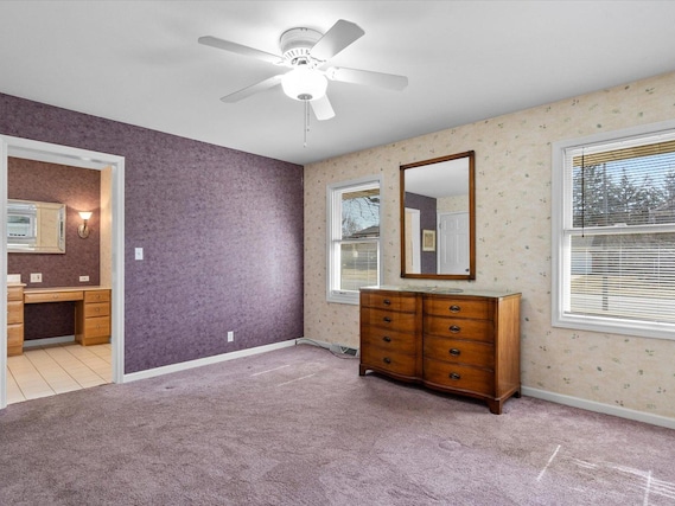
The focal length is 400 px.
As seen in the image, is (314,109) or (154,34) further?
(314,109)

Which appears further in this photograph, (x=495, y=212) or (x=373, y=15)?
(x=495, y=212)

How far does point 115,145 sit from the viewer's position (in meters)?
3.78

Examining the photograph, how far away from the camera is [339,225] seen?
200 inches

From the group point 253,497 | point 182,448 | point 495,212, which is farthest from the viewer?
point 495,212

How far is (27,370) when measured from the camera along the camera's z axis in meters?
4.27

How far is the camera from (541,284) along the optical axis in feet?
10.8

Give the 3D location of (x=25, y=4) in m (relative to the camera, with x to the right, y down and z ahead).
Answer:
(-1.56, -1.24, 2.07)

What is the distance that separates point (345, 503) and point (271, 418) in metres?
1.12

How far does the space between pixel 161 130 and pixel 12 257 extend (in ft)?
9.77

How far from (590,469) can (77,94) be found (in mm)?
4279

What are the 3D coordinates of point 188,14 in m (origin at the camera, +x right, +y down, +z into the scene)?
(-0.78, -1.25, 2.14)

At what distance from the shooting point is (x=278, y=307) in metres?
5.15

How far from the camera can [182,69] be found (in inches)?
108

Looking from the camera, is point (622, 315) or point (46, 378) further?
point (46, 378)

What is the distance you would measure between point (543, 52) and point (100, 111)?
3499 mm

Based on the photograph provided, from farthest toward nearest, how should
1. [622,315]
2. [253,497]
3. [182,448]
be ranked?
[622,315] → [182,448] → [253,497]

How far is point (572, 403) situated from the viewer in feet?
10.1

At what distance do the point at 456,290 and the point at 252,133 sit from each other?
2.53m

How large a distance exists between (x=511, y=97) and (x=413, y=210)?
146 centimetres

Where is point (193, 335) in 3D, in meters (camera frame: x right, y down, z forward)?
(-1.52, 0.88, 4.34)

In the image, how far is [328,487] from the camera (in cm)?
206

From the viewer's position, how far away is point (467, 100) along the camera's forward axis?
126 inches
